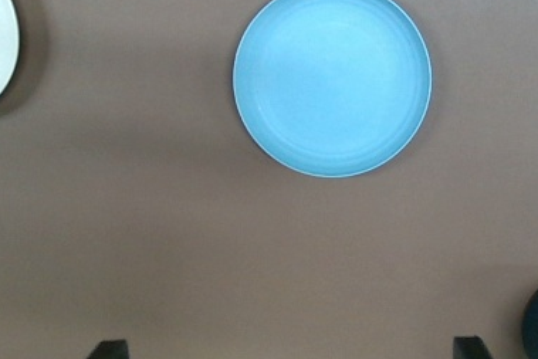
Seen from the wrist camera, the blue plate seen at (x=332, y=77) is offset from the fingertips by 2 cm to the right.
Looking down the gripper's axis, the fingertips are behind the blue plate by 42 cm.
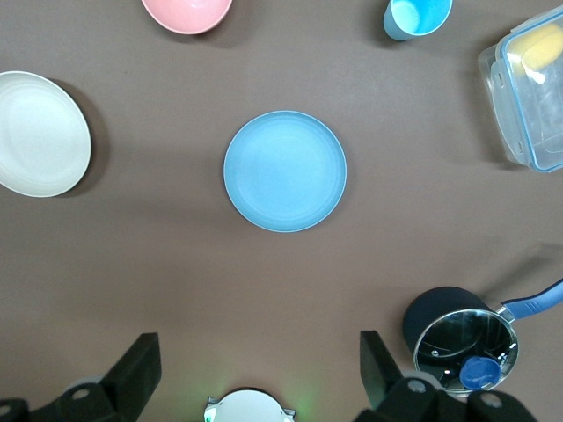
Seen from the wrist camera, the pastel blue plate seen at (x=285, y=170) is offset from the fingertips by 2 cm to the right.
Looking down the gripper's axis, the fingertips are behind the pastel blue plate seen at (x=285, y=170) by 42 cm.
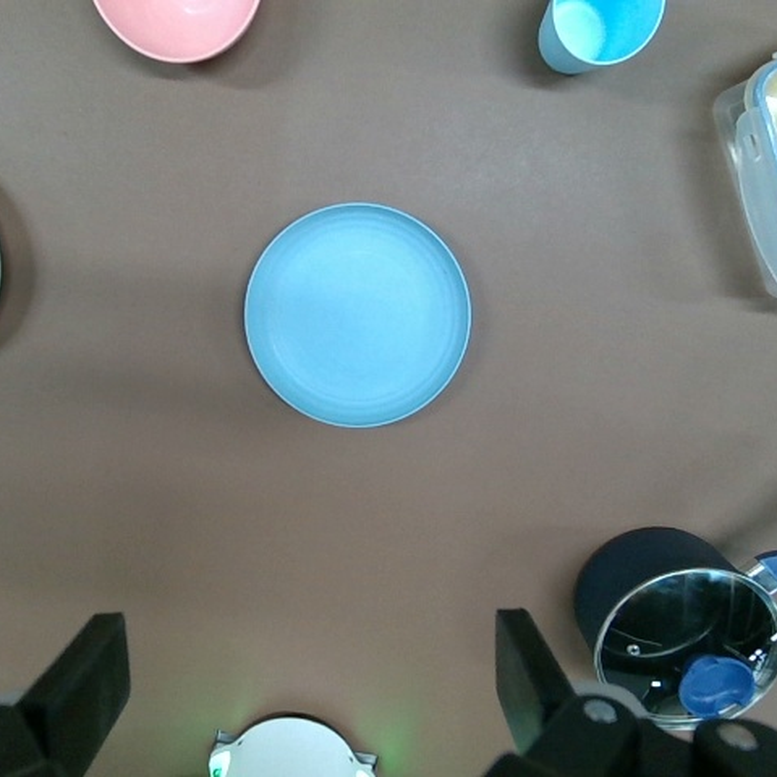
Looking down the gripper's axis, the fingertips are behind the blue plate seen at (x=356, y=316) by 42 cm.
